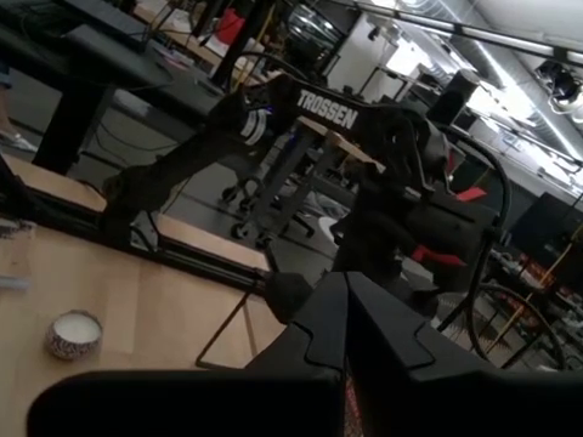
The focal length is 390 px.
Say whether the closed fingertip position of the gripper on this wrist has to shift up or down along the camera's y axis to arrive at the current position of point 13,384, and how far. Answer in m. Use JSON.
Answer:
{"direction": "down", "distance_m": 0.166}

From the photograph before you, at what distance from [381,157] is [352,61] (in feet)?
18.42

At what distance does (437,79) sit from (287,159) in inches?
141.55

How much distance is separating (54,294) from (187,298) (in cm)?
22.8

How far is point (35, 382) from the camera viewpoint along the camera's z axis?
18.21 inches

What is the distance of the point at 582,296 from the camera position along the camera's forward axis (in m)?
2.29

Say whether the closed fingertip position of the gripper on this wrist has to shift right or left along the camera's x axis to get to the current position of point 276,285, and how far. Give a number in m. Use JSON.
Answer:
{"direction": "left", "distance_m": 0.030}

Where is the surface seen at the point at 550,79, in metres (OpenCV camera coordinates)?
(3.065, -1.644, 4.500)

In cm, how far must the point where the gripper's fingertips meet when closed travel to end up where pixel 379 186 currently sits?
27.4

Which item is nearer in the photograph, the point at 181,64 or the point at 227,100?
the point at 227,100

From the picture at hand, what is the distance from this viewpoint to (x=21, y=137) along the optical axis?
233.0cm

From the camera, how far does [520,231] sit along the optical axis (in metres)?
2.64

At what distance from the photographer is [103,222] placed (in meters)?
0.73

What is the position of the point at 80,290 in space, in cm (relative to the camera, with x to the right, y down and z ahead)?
(-32.3, 11.1, 61.4)

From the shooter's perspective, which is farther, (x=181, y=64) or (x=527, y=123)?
(x=527, y=123)

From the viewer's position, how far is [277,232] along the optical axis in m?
3.04

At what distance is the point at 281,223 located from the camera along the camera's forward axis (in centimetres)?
300.1

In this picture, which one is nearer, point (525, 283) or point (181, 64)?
point (181, 64)

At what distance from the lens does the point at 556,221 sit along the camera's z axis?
7.957ft

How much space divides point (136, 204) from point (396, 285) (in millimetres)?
493

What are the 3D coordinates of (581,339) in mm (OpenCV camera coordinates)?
(3532, 1474, 4612)

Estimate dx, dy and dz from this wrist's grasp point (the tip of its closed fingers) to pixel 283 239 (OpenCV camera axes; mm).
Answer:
(-78, 159, 3203)

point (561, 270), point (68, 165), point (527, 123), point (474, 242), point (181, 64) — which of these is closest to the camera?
point (474, 242)

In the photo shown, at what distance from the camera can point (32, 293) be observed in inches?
22.03

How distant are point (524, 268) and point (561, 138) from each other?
10.961 feet

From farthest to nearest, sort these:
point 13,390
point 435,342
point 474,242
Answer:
point 13,390
point 474,242
point 435,342

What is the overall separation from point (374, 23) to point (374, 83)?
0.79m
